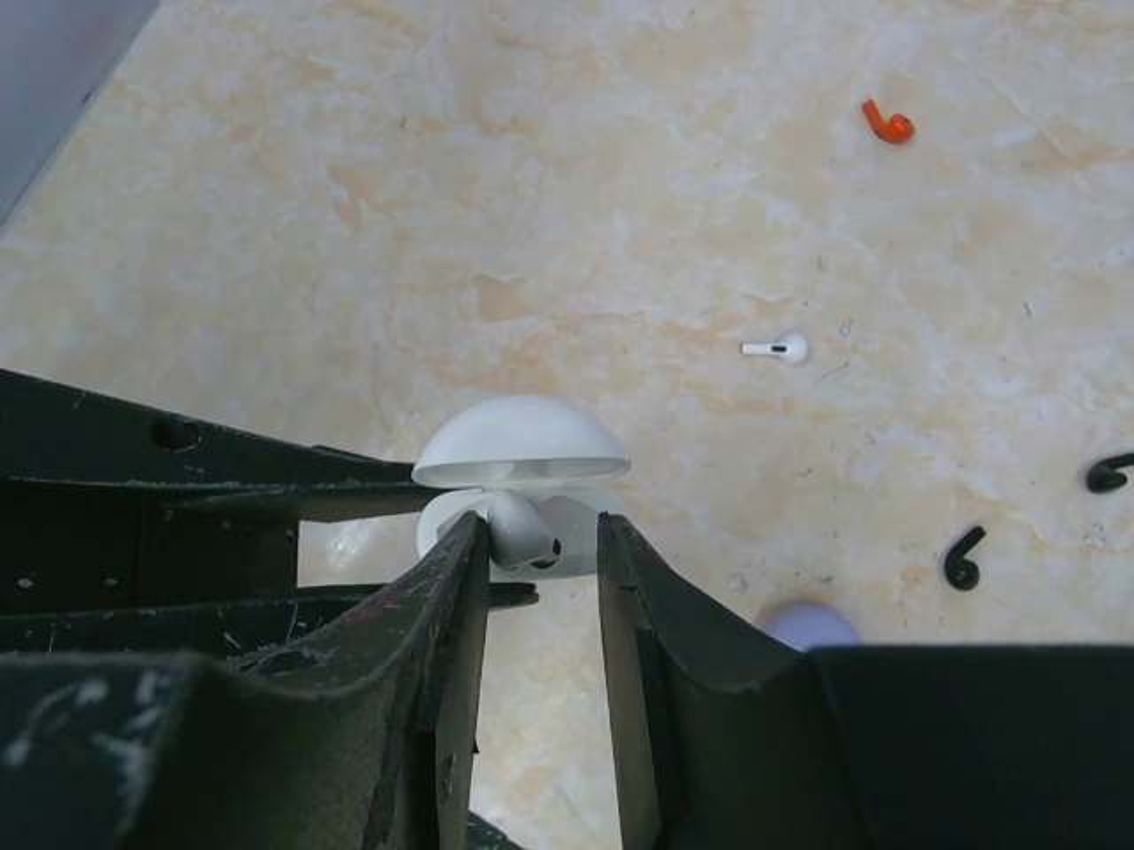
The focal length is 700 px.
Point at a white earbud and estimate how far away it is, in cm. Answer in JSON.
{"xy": [521, 540], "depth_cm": 14.9}
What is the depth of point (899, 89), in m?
0.388
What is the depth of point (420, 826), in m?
0.074
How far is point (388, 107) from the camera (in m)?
0.432
